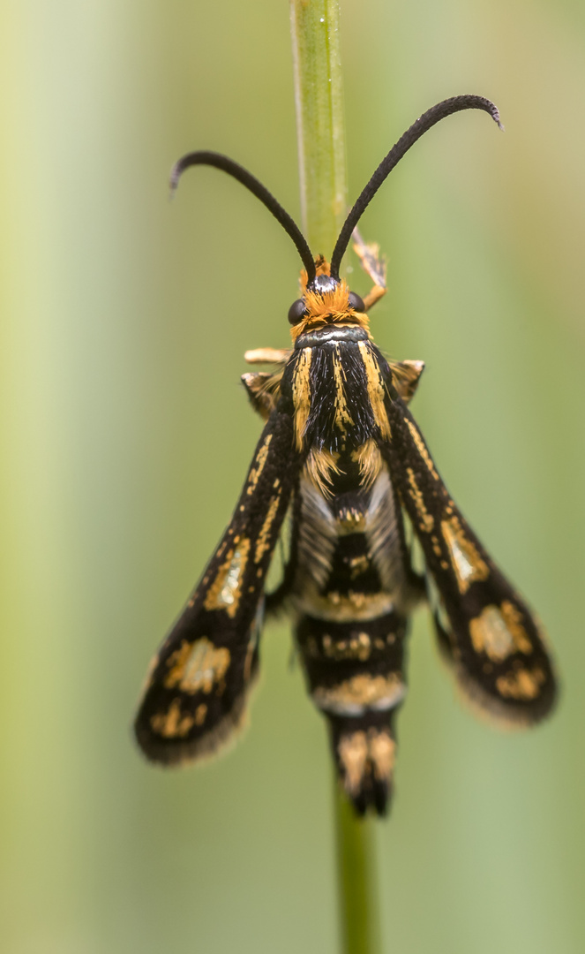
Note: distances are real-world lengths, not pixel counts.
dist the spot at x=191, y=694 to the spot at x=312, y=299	0.3 inches
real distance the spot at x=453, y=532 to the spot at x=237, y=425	0.3 inches
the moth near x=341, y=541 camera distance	1.0 inches
